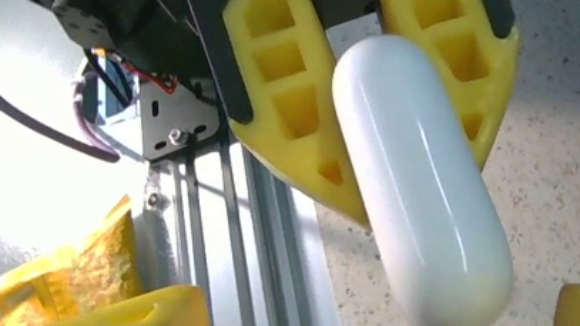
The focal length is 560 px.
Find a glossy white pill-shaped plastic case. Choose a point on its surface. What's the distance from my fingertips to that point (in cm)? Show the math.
Where the fingertips would meet: pixel (380, 313), depth ≈ 9.3 cm
Glossy white pill-shaped plastic case: pixel (442, 239), depth ≈ 9.3 cm
Forward = object depth − fingertip depth = 9.3 − 9.3 = 0.0 cm
Right of the fingertips ≈ 1.0 cm
Down from the fingertips ≈ -1.2 cm
Distance = √(forward² + right² + down²) = √(0.0² + 1.0² + (-1.2)²) = 1.6 cm
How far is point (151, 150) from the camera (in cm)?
42.9
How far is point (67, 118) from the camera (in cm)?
48.8
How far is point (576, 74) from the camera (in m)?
0.363
